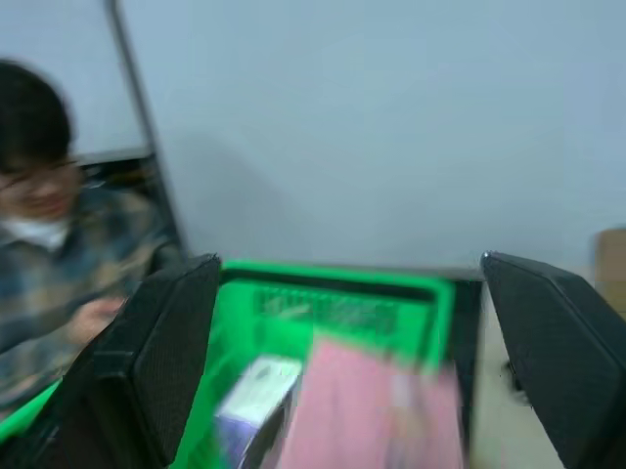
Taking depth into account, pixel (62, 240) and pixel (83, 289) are 3.6 in apart.
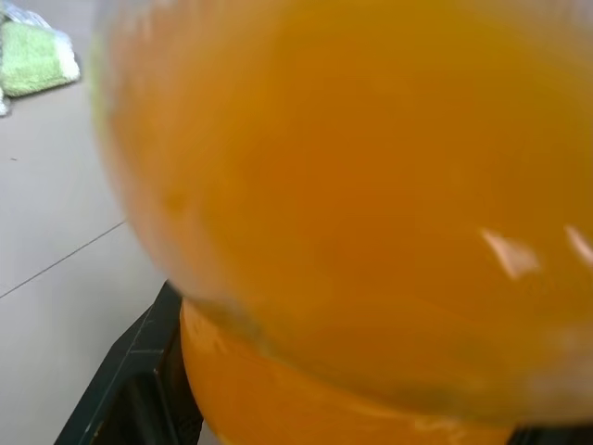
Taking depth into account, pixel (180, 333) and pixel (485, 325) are 3.3 in apart.
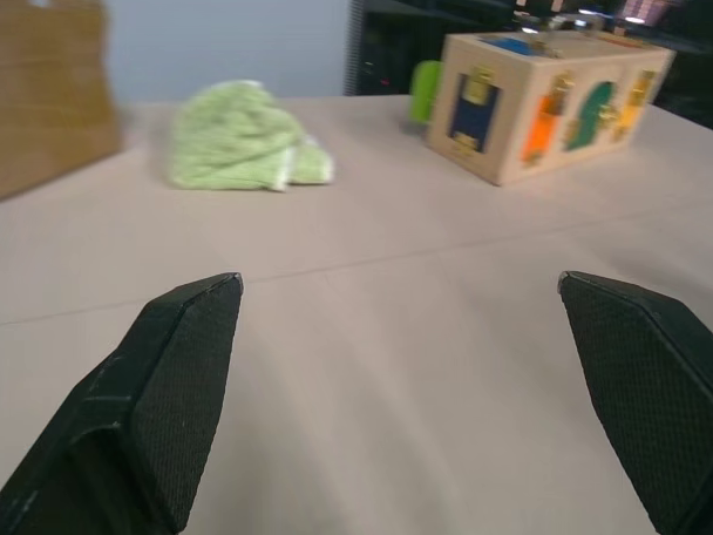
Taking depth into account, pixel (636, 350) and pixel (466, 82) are 17.2 in apart.
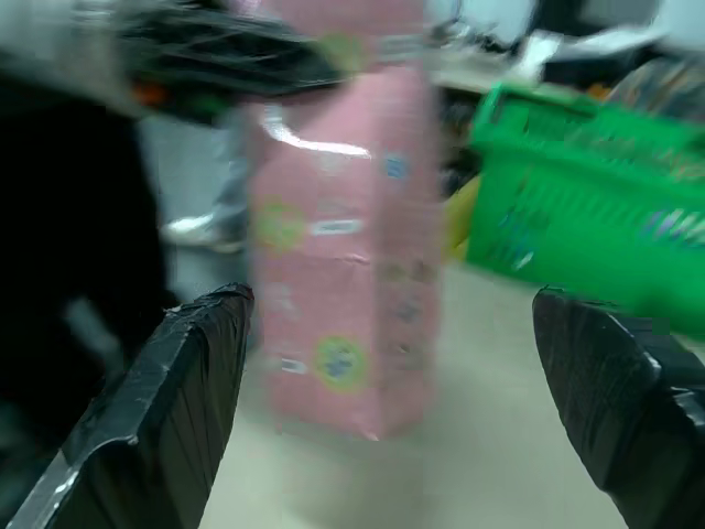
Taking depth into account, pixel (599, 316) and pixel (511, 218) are 17.2 in apart.
